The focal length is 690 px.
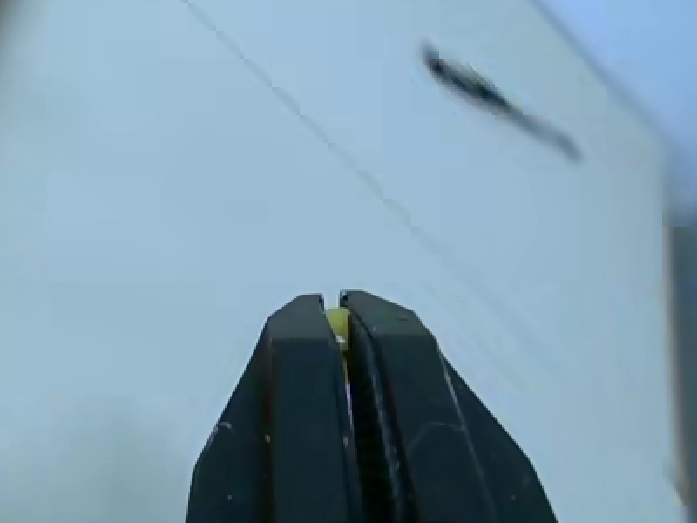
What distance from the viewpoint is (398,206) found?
0.33 metres

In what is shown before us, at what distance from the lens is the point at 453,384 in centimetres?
7.5

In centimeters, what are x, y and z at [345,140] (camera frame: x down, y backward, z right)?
(-5.7, -32.7, -0.2)

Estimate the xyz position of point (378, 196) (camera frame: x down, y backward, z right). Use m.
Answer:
(-0.030, -0.322, 0.013)

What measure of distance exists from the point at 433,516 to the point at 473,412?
0.048ft

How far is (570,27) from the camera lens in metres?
0.62

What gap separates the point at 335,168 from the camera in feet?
1.01

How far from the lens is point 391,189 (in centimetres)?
33.3

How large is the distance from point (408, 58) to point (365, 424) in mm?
364

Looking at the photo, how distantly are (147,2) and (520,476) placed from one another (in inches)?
10.36

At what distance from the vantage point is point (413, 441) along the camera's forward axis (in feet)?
0.21

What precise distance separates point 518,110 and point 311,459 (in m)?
0.45

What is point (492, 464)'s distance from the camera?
2.65 inches

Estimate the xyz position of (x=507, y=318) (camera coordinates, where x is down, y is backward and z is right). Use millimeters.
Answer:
(28, -347, 77)

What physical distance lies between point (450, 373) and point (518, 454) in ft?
0.04

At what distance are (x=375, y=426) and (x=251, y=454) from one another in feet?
0.04

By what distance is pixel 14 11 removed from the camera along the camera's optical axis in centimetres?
21.8

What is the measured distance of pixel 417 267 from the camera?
31.6 cm
